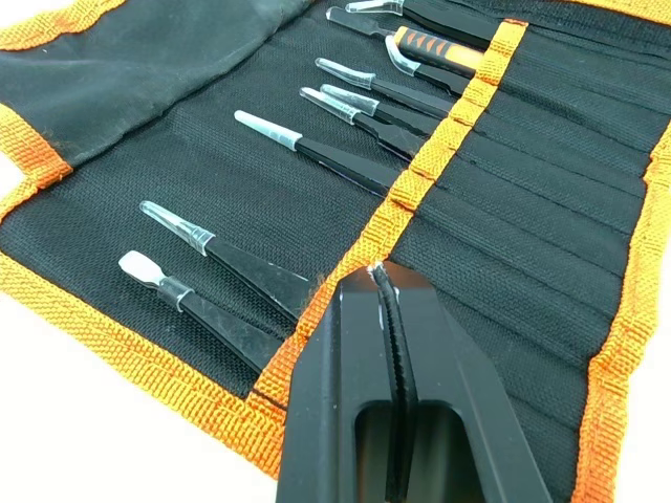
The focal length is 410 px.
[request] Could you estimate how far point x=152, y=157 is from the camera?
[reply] Maybe 13.0 centimeters.
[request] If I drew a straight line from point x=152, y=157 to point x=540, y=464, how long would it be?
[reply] About 13.6 centimeters, straight-line.
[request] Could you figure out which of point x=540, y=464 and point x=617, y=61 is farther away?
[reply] It would be point x=617, y=61.
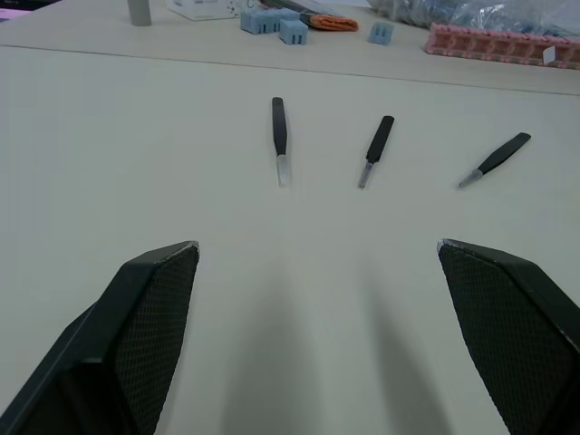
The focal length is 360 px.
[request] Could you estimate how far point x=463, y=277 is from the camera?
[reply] Maybe 9.0 centimeters.
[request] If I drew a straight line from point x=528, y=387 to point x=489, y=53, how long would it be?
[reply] About 49.1 centimeters, straight-line.
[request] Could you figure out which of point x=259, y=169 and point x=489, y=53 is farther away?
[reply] It would be point x=489, y=53.
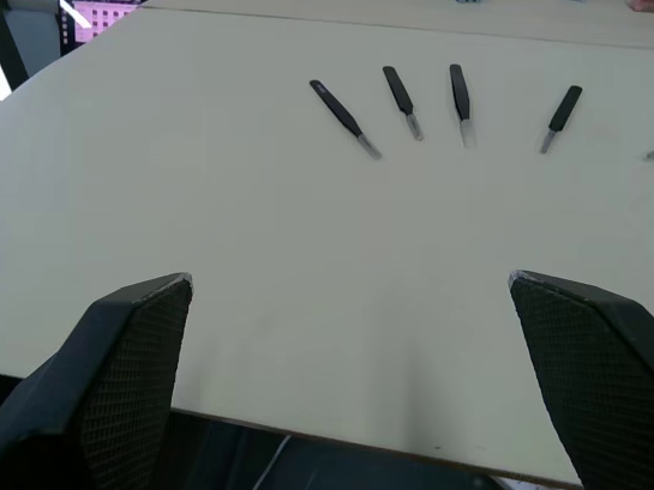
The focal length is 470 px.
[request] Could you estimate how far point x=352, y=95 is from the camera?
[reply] Maybe 34.4 centimeters.
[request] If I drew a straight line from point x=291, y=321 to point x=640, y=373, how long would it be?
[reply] About 14.3 centimeters, straight-line.
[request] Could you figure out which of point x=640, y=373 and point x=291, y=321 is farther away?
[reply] It would be point x=291, y=321.
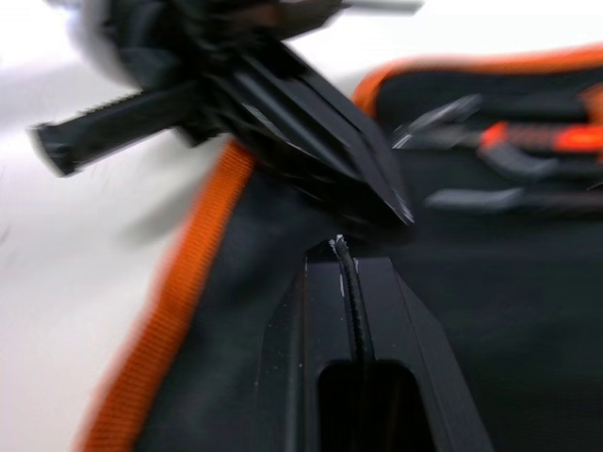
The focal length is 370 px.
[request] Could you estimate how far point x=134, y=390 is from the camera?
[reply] Maybe 9.7 centimeters.
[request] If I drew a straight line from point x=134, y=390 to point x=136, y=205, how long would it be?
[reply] About 8.3 centimeters, straight-line.
